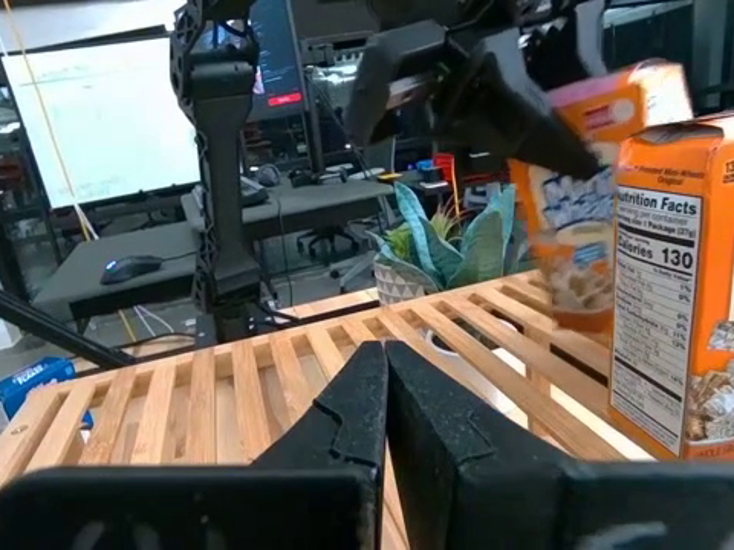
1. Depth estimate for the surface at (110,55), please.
115 inches
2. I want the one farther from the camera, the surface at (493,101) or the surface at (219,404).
the surface at (219,404)
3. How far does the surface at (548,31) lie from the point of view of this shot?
10 inches
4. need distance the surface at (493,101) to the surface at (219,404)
9 inches
